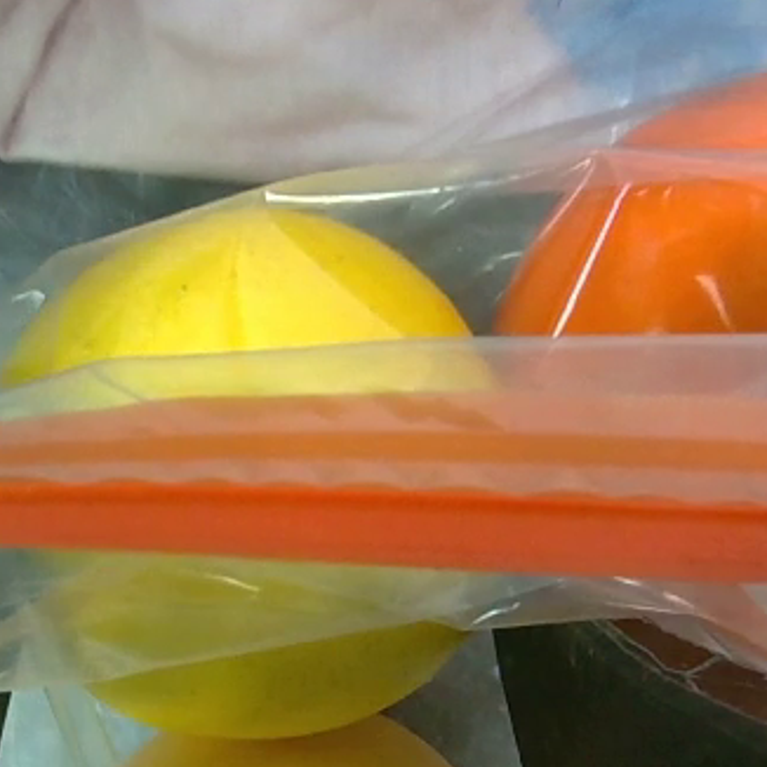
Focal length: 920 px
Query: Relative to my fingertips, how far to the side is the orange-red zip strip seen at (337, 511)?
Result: 0.8 centimeters right
